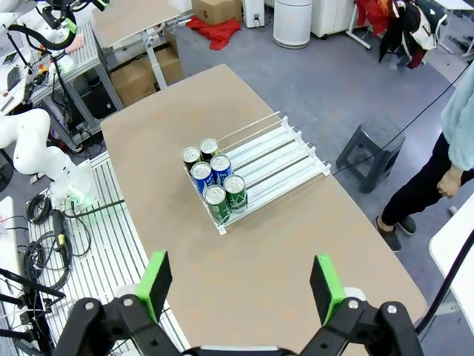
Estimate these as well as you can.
width of the green can at <215, 194>? (in millimetres)
Answer:
48 millimetres
How far away does the green can at <215, 194> sit from the point where this was shot? (in millimetres)
Answer:
629 millimetres
What's the distance between the blue-and-white can at <201, 170> and the green can at <215, 194>? (in millimetres)
Answer:
75 millimetres
